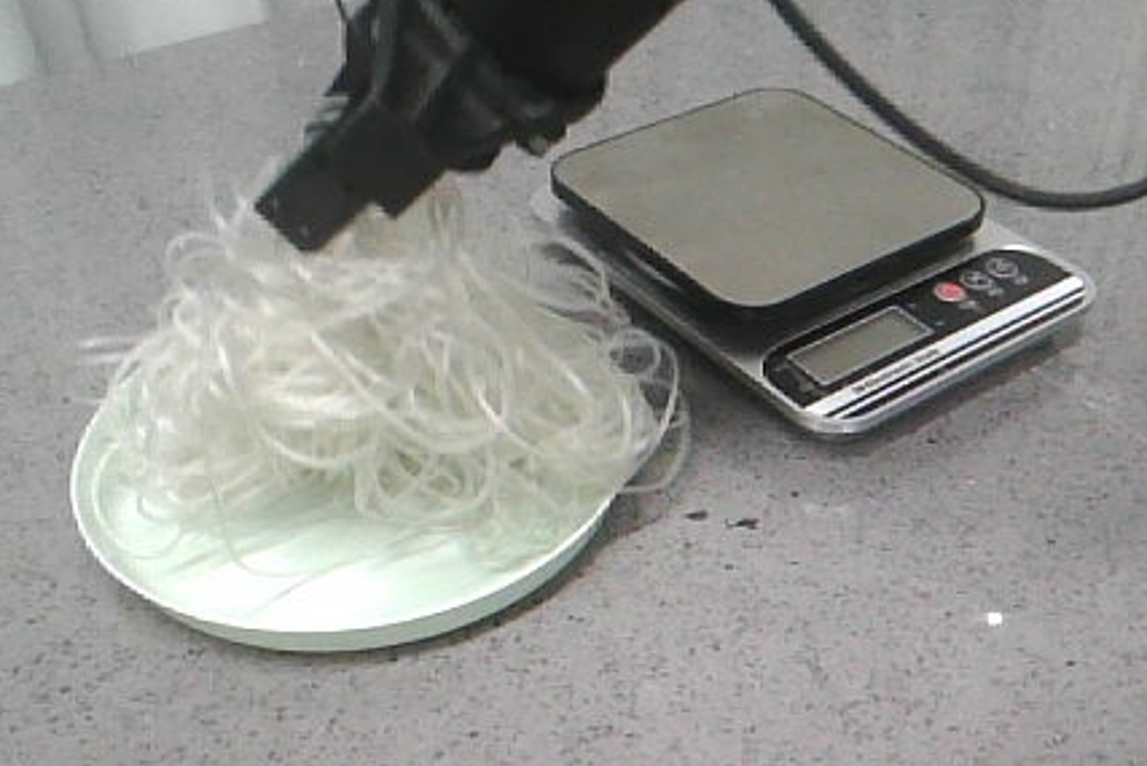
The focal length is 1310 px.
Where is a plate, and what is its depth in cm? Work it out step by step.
Location: (304, 579)
Opposite edges: (73, 508), (533, 592)
Apparent size = √((533 − 73)² + (592 − 508)²) = 468 px
True size ≈ 14.7 cm
Distance = focal length × true size ÷ apparent size = 1310 × 14.7 ÷ 468 = 41.1 cm
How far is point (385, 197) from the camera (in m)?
0.342
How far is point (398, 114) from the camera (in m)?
0.327
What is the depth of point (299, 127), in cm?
65.1
